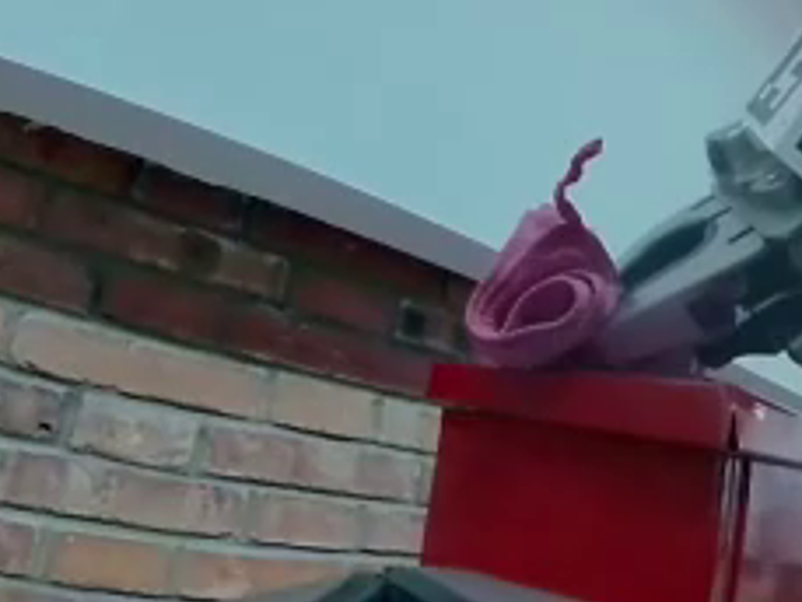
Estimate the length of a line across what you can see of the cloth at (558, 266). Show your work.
True size ≈ 5.6 cm
Endpoints: (513, 236), (615, 304)
Apparent size = √((615 − 513)² + (304 − 236)²) = 123 px
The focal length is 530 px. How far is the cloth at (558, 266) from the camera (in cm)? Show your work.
Distance from the camera = focal length × true size ÷ apparent size = 530 × 5.6 ÷ 123 = 24.1 cm
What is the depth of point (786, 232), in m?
0.191
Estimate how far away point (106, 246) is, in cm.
44.1
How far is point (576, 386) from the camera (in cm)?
22.8
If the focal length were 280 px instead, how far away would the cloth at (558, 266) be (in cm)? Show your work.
Distance from the camera = focal length × true size ÷ apparent size = 280 × 5.6 ÷ 123 = 12.7 cm
